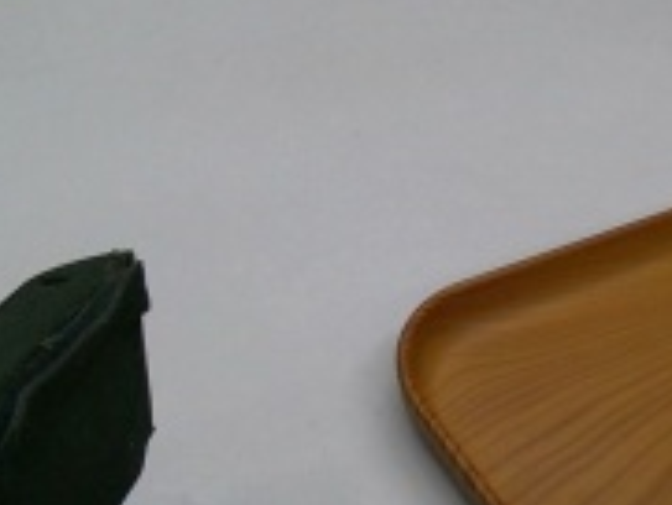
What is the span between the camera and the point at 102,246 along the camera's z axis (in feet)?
0.870

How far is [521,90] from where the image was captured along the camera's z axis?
13.76 inches

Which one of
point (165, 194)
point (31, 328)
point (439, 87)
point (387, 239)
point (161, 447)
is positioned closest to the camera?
point (31, 328)

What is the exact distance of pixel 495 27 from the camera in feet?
1.323

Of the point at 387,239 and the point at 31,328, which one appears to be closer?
the point at 31,328

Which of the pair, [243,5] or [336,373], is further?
[243,5]

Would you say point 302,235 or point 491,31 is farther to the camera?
point 491,31

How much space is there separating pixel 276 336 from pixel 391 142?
0.373ft

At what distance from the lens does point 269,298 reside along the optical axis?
242 mm

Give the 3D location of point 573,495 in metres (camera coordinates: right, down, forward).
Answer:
(0.055, 0.056, 0.179)

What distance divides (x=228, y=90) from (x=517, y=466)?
0.724 ft

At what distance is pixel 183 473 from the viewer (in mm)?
192

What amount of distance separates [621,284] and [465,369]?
6.3 cm

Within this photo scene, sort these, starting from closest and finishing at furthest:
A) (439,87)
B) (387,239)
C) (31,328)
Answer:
(31,328) < (387,239) < (439,87)

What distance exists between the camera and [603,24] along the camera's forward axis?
1.346 feet

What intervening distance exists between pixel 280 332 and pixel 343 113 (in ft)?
0.433

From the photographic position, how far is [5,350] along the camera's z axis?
0.272 ft

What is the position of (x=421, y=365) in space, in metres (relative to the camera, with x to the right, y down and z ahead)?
(0.023, 0.030, 0.210)

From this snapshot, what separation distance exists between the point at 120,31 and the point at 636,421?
308mm

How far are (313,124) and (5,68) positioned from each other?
0.144 m

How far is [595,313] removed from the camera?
0.753 ft

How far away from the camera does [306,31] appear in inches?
15.74

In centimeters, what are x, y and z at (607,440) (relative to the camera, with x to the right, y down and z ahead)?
(6.7, 4.6, 19.2)
